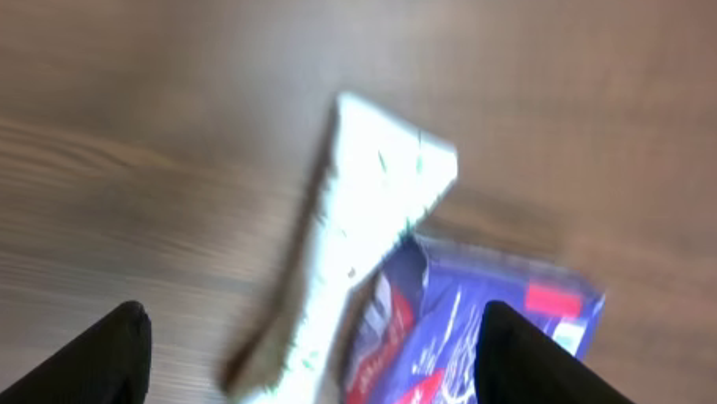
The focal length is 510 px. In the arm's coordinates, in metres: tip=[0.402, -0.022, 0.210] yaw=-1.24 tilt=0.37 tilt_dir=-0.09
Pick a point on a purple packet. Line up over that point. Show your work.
Purple packet: pixel (408, 374)
Spot straight below the gripper: (247, 157)
Offset right in the picture ≈ 0.087 m
Offset up in the picture ≈ -0.116 m
Picture right, in the arm's axes = (cos(yaw), sin(yaw)) = (cos(-1.24), sin(-1.24)) = (0.325, -0.946)
Picture up, in the arm's axes = (-sin(yaw), cos(yaw)) = (0.946, 0.325)
Move = offset right · picture right + offset up · picture up = 0.087 · (0.325, -0.946) + (-0.116) · (0.946, 0.325) = (-0.081, -0.120) m
Goal = tip + move = (0.402, -0.022) + (-0.081, -0.120) = (0.321, -0.142) m
Distance to move = √((-0.081)² + (-0.120)²) = 0.145 m
Lined up before moving (within 0.02 m)? 0.145 ≥ 0.02, so no
